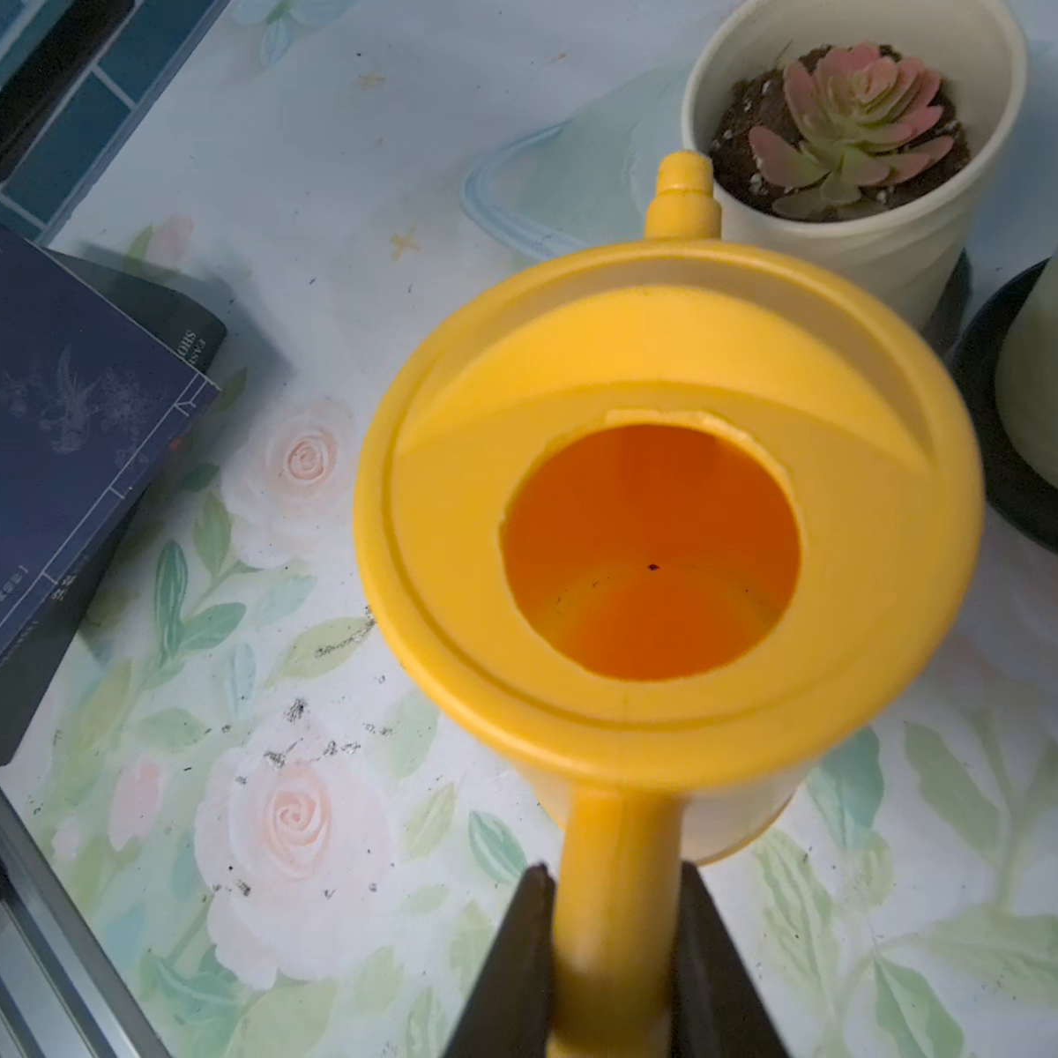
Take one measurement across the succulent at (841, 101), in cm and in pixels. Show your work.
Real span ~ 4.6 cm
Edges: (824, 54), (873, 188)
Span in the image = sqrt((873 - 824)**2 + (188 - 54)**2) = 143 px
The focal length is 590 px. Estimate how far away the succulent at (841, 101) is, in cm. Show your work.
Depth = focal length * real span / span in the image = 590 * 4.6 / 143 = 19.0 cm
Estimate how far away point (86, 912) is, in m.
0.30
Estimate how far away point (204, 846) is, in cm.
29.8
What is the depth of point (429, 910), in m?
0.26
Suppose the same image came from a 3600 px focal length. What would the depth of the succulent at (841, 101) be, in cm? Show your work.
Depth = focal length * real span / span in the image = 3600 * 4.6 / 143 = 115.8 cm
